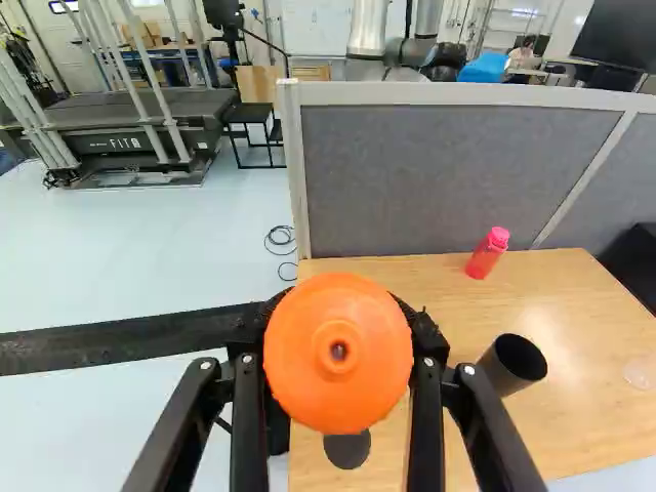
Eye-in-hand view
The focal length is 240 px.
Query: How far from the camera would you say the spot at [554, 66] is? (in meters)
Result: approximately 4.515 m
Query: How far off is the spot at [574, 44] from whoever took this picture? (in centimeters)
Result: approximately 421.5 cm
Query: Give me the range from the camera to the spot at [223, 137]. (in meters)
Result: approximately 3.318 m
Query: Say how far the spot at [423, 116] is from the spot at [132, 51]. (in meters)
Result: approximately 5.389 m
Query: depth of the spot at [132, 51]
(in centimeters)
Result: approximately 368.7 cm
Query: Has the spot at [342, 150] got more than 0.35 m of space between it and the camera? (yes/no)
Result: yes
